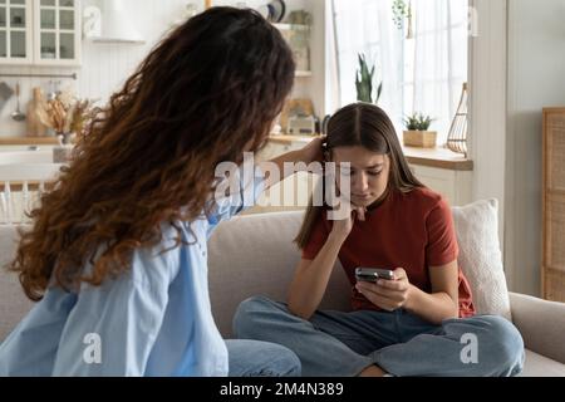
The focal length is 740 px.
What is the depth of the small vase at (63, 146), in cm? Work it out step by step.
Edge pixels: (62, 132), (62, 163)
Actual span ≈ 13.7 cm
Span in pixels = 163 - 132 = 31 px
Distance = focal length × actual span / span in pixels = 740 × 13.7 / 31 = 327.0 cm
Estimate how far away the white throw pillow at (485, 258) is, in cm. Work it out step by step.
Edge pixels: (474, 201), (487, 314)
Actual span ≈ 31.4 cm
Span in pixels = √((487 - 474)² + (314 - 201)²) = 114 px
Distance = focal length × actual span / span in pixels = 740 × 31.4 / 114 = 203.8 cm
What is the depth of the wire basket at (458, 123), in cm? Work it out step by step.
Edge pixels: (466, 81), (464, 156)
Actual span ≈ 37.1 cm
Span in pixels = √((466 - 464)² + (156 - 81)²) = 75 px
Distance = focal length × actual span / span in pixels = 740 × 37.1 / 75 = 366.1 cm
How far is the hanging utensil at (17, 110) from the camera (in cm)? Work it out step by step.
Edge pixels: (18, 83), (18, 122)
Actual span ≈ 29.7 cm
Span in pixels = 122 - 83 = 39 px
Distance = focal length × actual span / span in pixels = 740 × 29.7 / 39 = 563.5 cm
